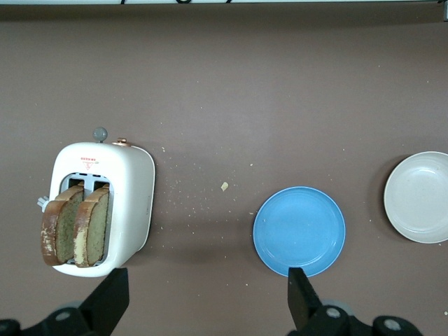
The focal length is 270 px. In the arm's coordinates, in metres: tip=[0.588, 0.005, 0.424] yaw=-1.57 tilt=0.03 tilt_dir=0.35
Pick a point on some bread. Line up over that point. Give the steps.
Bread: pixel (91, 220)
Where the gripper would land: (224, 188)
Error right in the picture ≈ -0.181 m
Error up in the picture ≈ -0.016 m
Picture right, in the arm's axes = (cos(yaw), sin(yaw)) = (cos(-1.57), sin(-1.57)) = (0.001, -1.000)
Picture up, in the arm's axes = (-sin(yaw), cos(yaw)) = (1.000, 0.001)
Move = error right × picture right + error up × picture up = -0.181 × (0.001, -1.000) + (-0.016) × (1.000, 0.001) = (-0.016, 0.181) m
New position = tip + move = (0.588, 0.005) + (-0.016, 0.181) = (0.572, 0.186) m
Length of the move = √((-0.016)² + 0.181²) = 0.182 m
Lined up before moving (within 0.02 m)? 0.182 ≥ 0.02, so no
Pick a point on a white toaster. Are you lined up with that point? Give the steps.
White toaster: pixel (122, 164)
Where the gripper would land: (224, 188)
Error right in the picture ≈ -0.162 m
Error up in the picture ≈ 0.059 m
Picture right, in the arm's axes = (cos(yaw), sin(yaw)) = (cos(-1.57), sin(-1.57)) = (0.001, -1.000)
Picture up, in the arm's axes = (-sin(yaw), cos(yaw)) = (1.000, 0.001)
Move = error right × picture right + error up × picture up = -0.162 × (0.001, -1.000) + 0.059 × (1.000, 0.001) = (0.059, 0.162) m
New position = tip + move = (0.588, 0.005) + (0.059, 0.162) = (0.647, 0.167) m
Length of the move = √(0.059² + 0.162²) = 0.172 m
Lined up (within 0.02 m)? 0.172 ≥ 0.02, so no
